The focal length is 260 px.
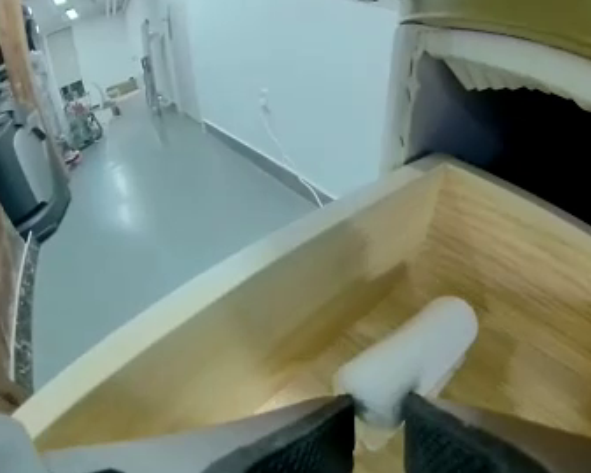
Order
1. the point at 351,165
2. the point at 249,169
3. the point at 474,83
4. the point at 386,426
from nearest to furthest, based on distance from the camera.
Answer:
1. the point at 386,426
2. the point at 474,83
3. the point at 351,165
4. the point at 249,169

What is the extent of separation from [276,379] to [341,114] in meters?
0.906

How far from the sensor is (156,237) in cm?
131.9

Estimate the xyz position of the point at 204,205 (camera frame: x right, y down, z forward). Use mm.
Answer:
(-481, -163, 1448)

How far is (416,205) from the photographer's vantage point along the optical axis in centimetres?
15.5

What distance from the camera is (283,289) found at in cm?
11.3

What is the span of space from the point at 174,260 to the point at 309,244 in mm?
1194

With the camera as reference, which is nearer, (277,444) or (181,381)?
(277,444)

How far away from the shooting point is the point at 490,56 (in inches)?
3.08

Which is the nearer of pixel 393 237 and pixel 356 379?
pixel 356 379

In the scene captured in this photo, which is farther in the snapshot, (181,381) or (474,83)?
(474,83)

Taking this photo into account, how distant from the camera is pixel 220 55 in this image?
155.6cm

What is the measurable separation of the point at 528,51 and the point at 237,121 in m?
1.831

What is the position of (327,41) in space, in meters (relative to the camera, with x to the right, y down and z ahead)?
(0.066, -0.645, 0.791)

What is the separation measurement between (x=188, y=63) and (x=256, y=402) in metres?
2.768

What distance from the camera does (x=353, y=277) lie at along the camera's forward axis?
0.484 feet

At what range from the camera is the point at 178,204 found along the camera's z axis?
4.947ft

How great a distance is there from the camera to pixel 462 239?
0.528 ft

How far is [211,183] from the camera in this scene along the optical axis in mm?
1617

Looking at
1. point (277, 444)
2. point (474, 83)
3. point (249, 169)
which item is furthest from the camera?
point (249, 169)

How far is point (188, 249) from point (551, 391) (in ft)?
4.185

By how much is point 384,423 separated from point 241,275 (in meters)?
0.083

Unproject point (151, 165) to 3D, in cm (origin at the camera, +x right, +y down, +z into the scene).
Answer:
(-109.0, -53.4, 200.1)
